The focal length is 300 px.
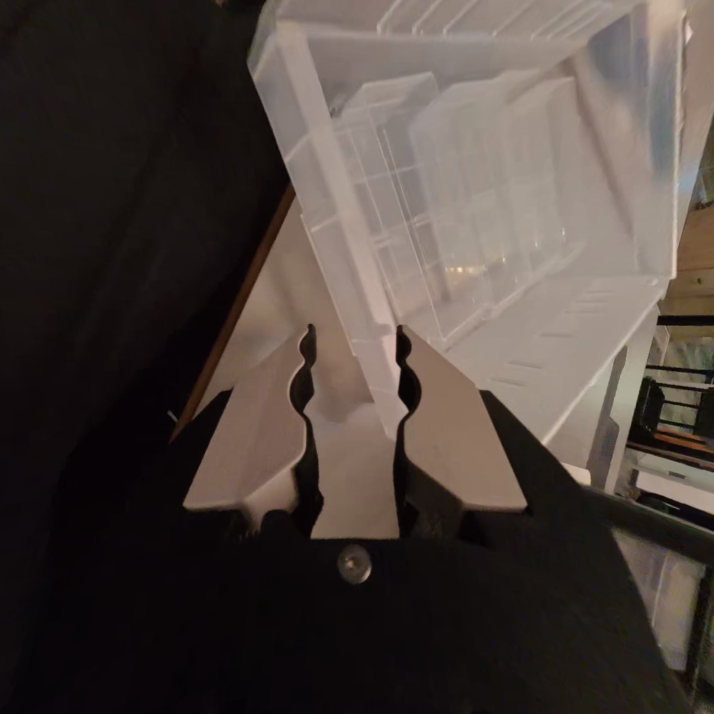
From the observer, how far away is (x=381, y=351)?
142 millimetres

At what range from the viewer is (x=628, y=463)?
2.973 m

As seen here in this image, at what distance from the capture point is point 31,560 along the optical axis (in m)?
0.124

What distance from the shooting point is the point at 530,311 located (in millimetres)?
279

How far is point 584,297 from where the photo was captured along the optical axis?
0.289m

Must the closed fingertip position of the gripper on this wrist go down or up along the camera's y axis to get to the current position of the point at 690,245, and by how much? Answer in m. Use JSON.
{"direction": "up", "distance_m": 0.892}

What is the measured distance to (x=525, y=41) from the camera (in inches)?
7.58

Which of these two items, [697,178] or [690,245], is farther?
[697,178]

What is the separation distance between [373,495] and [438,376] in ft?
0.538

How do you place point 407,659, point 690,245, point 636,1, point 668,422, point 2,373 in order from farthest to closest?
point 690,245
point 668,422
point 636,1
point 2,373
point 407,659

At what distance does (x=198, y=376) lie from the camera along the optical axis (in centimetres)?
15.5

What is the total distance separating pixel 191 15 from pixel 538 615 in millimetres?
249

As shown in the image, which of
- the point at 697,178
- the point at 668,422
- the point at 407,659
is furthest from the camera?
the point at 697,178

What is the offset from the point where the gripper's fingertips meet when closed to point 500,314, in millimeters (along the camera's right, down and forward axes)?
(134, -25, 128)

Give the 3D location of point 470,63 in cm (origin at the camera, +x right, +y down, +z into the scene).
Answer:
(7.2, -18.6, 18.9)

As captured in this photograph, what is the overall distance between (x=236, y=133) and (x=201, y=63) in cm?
3.1

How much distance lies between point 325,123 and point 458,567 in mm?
147

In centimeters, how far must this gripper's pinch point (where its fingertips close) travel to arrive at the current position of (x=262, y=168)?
10.6

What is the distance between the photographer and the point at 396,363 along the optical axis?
134 mm

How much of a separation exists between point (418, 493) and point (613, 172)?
0.395 meters

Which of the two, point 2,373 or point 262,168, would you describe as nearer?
point 2,373

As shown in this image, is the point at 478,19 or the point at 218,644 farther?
the point at 478,19

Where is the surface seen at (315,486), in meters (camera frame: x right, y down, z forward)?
(-0.027, 0.083, 0.192)

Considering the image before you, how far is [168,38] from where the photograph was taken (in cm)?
13.9

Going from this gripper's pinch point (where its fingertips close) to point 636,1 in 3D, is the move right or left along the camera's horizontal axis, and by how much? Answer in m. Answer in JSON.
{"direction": "right", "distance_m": 0.198}

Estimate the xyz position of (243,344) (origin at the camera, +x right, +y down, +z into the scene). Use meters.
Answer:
(-0.062, -0.007, 0.163)

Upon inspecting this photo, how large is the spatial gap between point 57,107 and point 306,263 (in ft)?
0.375
